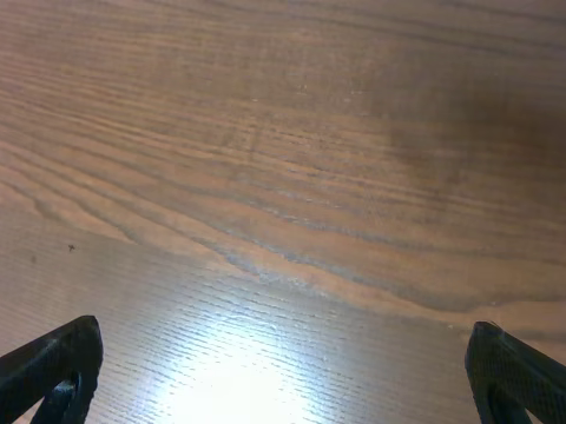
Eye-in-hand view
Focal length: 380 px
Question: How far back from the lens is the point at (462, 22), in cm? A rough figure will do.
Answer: 26 centimeters from the camera.

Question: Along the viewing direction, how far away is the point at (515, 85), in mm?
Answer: Depth: 252 millimeters.

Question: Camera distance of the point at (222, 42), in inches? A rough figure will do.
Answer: Somewhere near 12 inches.

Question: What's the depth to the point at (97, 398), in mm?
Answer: It's 298 millimeters away.

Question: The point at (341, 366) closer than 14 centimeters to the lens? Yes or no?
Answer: no

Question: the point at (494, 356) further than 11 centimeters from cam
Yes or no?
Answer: no

